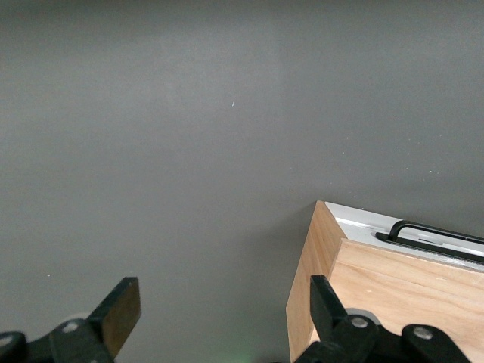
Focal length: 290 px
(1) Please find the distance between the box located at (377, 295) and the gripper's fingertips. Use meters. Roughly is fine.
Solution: About 0.31 meters.
